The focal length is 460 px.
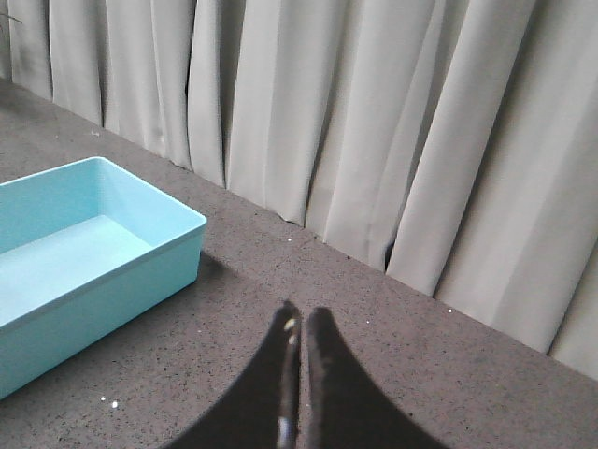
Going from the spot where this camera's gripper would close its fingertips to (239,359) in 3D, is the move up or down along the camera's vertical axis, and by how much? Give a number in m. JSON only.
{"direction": "down", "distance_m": 0.138}

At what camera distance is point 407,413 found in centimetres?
50.9

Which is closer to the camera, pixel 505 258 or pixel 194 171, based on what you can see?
pixel 505 258

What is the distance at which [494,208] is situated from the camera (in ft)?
1.907

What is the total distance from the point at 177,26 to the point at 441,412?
2.218 feet

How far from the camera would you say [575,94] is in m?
0.483

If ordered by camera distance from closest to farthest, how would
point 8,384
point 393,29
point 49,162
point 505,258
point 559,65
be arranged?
point 8,384
point 559,65
point 393,29
point 505,258
point 49,162

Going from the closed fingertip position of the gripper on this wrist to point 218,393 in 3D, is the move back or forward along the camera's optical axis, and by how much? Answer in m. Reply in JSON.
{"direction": "forward", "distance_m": 0.381}

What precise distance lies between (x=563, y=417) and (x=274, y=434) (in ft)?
1.953

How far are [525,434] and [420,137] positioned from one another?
0.360 m

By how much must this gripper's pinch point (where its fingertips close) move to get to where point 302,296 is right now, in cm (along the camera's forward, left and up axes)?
(52.5, 0.1, -8.4)

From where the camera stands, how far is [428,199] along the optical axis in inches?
23.56

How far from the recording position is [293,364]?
3.36 inches

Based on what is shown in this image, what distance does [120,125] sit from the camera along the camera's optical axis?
3.161ft

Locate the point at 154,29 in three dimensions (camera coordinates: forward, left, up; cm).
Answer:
(76.8, 24.6, 30.8)

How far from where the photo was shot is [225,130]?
2.610 ft

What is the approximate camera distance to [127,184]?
0.663 meters

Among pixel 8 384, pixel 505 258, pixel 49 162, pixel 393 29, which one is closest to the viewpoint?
pixel 8 384

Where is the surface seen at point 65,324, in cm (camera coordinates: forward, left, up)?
(47.2, 24.2, -11.2)

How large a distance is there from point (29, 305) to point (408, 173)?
0.502 m

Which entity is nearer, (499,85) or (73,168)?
(499,85)

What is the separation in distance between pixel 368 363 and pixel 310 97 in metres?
0.373

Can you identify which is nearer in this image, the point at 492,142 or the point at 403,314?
the point at 492,142

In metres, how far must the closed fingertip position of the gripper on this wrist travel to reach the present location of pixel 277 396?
0.044

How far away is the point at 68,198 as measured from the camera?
67.6cm

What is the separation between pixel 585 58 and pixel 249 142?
48.0cm

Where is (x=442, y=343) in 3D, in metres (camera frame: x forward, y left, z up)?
(0.603, -0.183, -0.169)
